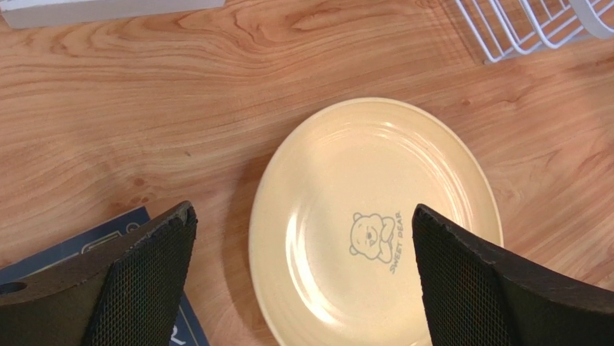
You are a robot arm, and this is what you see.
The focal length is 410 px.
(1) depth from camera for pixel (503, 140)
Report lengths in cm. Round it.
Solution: In this image, the depth of pixel (503, 140) is roughly 37 cm.
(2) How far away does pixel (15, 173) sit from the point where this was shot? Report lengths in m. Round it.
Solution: Pixel (15, 173) sits 0.22 m from the camera.
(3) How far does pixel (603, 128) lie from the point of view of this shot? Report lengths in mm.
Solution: From the viewpoint of this photo, pixel (603, 128) is 435 mm away.
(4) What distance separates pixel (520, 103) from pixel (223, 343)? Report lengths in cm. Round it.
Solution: From pixel (520, 103) to pixel (223, 343) it is 34 cm.
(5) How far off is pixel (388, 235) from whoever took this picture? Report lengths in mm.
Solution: Pixel (388, 235) sits 299 mm from the camera.
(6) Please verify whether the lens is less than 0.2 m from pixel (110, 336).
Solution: Yes
